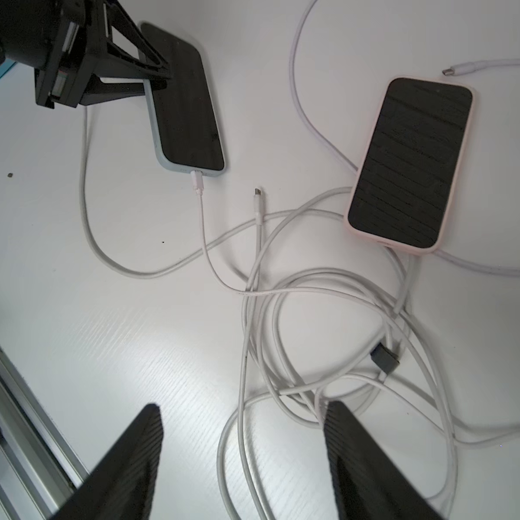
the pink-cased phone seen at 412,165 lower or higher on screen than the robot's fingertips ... Higher
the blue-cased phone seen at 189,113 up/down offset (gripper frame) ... Up: 7.4 cm
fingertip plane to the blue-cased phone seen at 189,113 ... 27.0 cm
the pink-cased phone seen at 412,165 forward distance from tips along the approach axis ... 20.1 cm
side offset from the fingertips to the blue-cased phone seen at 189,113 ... Left: 6.2 cm
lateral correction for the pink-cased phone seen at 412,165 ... Right: 14.5 cm
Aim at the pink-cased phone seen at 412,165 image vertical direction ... Up
